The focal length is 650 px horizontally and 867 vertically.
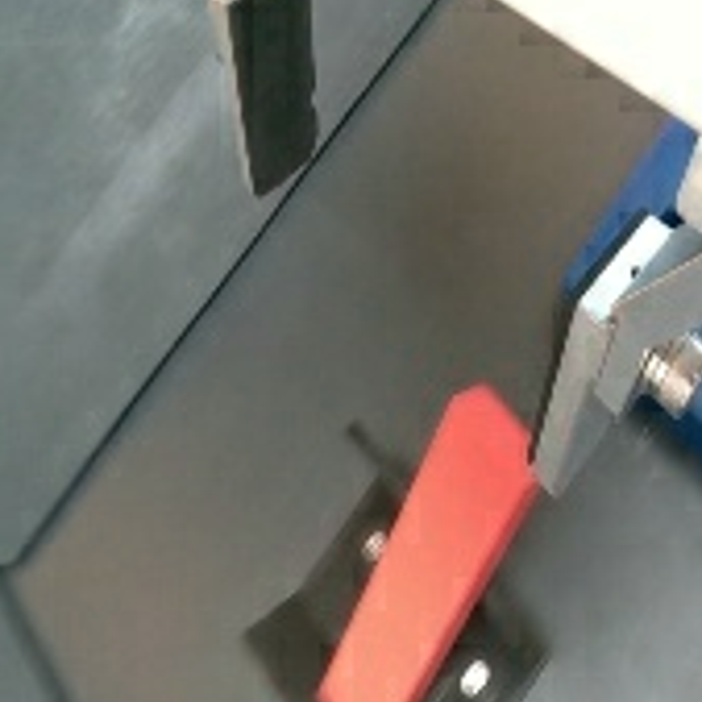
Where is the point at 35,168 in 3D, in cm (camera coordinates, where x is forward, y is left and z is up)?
(40.3, 19.0, 8.2)

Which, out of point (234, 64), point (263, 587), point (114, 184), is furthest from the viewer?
point (114, 184)

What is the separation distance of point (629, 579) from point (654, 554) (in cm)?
1.6

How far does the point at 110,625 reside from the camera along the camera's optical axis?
1.329 feet

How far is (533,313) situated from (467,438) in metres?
0.142

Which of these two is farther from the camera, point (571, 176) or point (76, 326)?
point (76, 326)

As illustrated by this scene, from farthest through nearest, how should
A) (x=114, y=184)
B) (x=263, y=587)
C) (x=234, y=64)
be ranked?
(x=114, y=184)
(x=263, y=587)
(x=234, y=64)

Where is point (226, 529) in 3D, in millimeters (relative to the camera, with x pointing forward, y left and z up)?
(398, 77, -83)

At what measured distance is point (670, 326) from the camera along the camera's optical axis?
95 millimetres

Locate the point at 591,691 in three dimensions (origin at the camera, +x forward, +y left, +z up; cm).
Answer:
(31.6, -12.3, -13.0)

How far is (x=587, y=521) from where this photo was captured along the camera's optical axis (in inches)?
13.32

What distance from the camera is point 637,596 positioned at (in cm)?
32.2

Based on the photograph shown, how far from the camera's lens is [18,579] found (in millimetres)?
435

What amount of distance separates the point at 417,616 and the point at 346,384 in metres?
0.143

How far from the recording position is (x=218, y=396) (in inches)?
16.69

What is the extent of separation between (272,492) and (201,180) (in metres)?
0.157

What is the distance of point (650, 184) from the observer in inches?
12.78

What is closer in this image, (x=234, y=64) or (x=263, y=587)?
(x=234, y=64)

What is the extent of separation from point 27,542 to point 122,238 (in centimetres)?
16.5

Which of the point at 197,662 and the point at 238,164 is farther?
the point at 238,164

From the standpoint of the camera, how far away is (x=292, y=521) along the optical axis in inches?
15.23

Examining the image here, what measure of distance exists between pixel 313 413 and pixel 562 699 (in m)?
0.187

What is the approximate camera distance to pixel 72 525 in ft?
1.418
